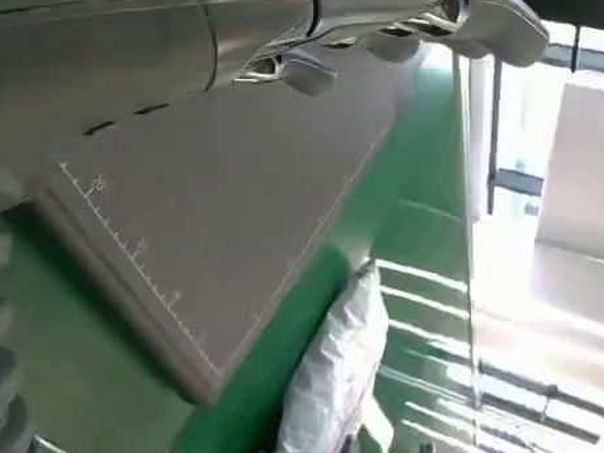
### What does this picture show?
A tilted close-up view shows a grey board with scale markings along its edges and a crumpled whitish plastic-like item on a green surface, with shiny metallic parts at the top and a bright background to the right.

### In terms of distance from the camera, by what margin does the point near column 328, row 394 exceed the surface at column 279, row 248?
5.1 in

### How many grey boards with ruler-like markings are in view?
Just one.

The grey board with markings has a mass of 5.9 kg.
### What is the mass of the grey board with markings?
Its mass is 5.9 kg.

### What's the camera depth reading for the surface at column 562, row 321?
121.5 in

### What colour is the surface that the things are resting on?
They are resting on a green surface.

